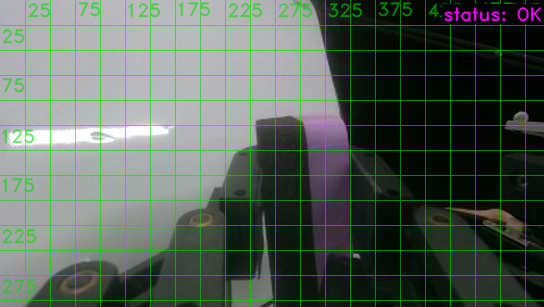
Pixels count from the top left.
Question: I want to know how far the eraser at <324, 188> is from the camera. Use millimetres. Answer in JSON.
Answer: {"value_mm": 90}

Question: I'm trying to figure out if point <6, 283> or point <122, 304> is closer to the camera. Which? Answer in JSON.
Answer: {"value": "point <122, 304>"}

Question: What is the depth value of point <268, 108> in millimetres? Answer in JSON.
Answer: {"value_mm": 260}

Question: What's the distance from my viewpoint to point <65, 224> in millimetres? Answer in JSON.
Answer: {"value_mm": 141}

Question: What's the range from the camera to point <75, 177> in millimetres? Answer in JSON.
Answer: {"value_mm": 148}

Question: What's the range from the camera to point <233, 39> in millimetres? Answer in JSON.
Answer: {"value_mm": 248}

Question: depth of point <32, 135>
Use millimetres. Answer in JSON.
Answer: {"value_mm": 140}

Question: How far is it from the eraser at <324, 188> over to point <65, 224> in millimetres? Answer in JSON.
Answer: {"value_mm": 125}

